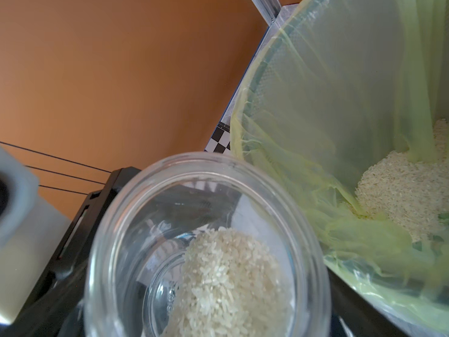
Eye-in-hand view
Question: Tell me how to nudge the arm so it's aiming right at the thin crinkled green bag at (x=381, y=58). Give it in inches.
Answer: 7.4 in right, then 2.9 in up

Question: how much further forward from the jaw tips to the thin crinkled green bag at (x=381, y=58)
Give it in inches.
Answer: roughly 6.8 in

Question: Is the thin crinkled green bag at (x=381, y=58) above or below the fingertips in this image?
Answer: above

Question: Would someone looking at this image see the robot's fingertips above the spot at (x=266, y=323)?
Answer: yes

